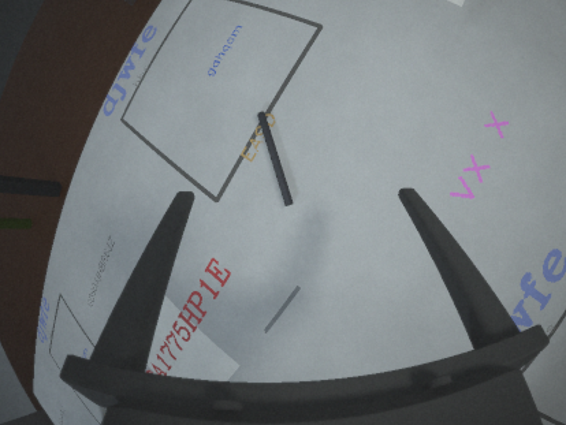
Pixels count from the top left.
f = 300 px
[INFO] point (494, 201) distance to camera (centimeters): 13.9
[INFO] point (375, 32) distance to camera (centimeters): 15.8
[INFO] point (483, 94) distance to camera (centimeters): 13.7
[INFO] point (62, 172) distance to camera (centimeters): 167.6
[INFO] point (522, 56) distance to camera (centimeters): 12.4
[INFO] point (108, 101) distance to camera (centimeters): 24.6
